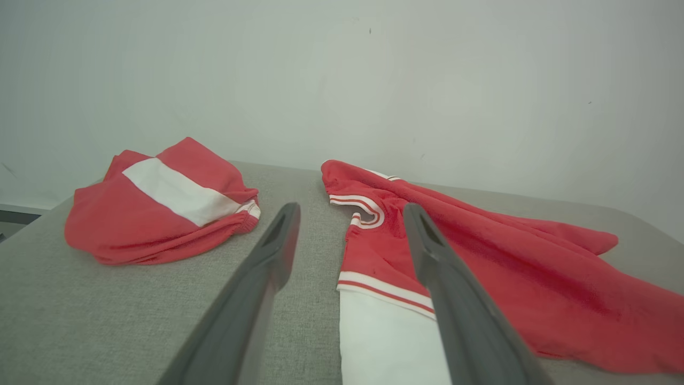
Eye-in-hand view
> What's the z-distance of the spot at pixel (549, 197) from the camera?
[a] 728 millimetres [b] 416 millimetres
[a]
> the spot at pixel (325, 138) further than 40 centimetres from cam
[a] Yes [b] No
[a]
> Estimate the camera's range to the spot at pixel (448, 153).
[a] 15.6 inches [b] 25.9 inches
[b]
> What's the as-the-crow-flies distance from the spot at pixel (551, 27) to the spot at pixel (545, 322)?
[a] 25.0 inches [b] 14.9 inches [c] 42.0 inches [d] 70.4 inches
[a]
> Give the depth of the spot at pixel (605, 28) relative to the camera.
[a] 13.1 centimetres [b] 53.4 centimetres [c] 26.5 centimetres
[b]
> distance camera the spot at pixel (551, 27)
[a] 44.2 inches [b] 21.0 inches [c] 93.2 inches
[b]
